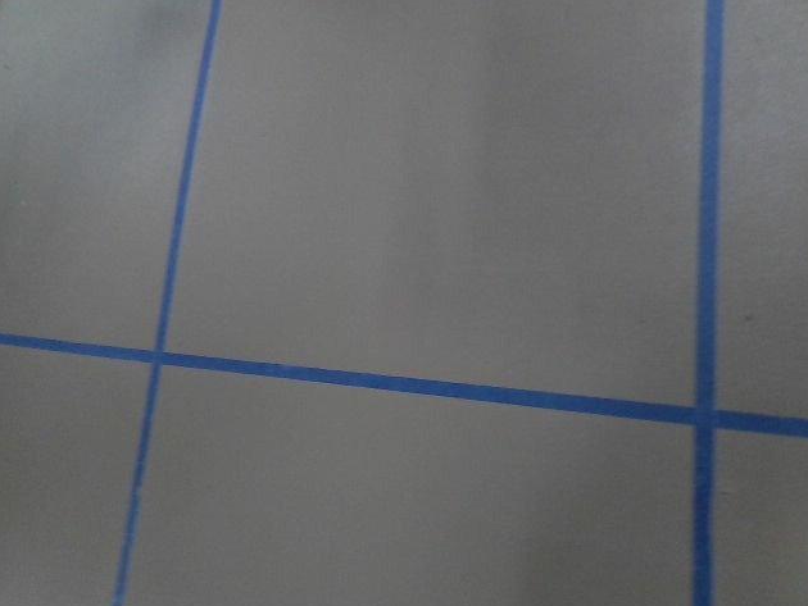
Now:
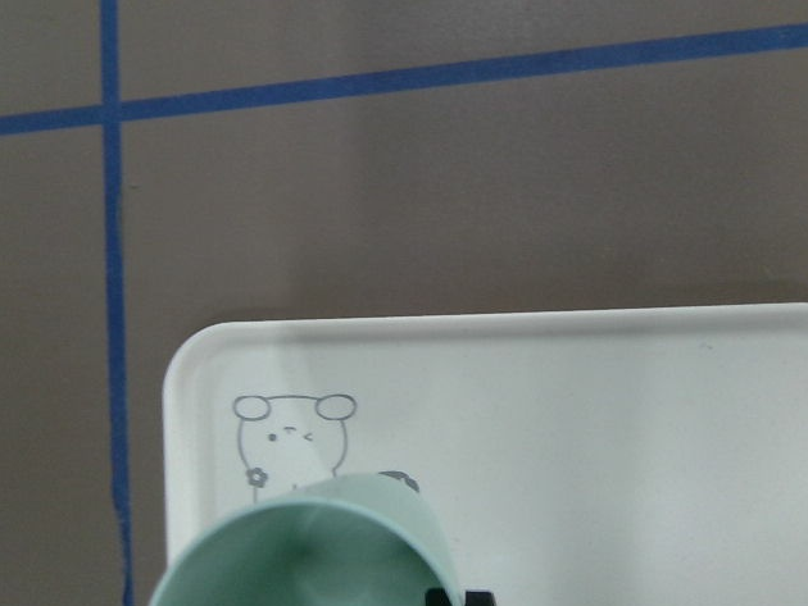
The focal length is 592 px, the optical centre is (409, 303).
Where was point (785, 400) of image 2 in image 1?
out of view
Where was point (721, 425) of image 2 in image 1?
out of view
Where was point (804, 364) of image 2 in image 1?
out of view
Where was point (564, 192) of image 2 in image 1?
out of view
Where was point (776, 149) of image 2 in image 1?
out of view
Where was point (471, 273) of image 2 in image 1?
out of view
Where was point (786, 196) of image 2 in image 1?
out of view
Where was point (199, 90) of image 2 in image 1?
out of view
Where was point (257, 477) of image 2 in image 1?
out of view
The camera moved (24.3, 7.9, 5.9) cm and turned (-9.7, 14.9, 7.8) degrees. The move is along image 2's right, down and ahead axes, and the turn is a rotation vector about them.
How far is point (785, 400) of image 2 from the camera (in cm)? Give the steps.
Same point in image 1: out of view, so can't triangulate
Depth by eye ≈ 24.6 cm
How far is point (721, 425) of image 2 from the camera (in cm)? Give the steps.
Same point in image 1: out of view, so can't triangulate
Depth by eye ≈ 25.1 cm
